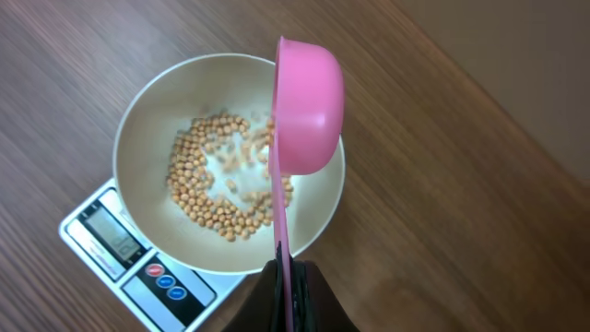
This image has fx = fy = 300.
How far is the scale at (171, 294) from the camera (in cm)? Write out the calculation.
Physical size ≈ 15.2 cm
Edge pixels: (88, 198), (209, 314)
Size in pixels = √((209 − 88)² + (314 − 198)²) = 168 px
Distance from the camera = focal length × physical size ÷ size in pixels = 300 × 15.2 ÷ 168 = 27.1 cm
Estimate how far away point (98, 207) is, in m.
0.268
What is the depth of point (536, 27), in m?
0.326
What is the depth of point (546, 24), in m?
0.319
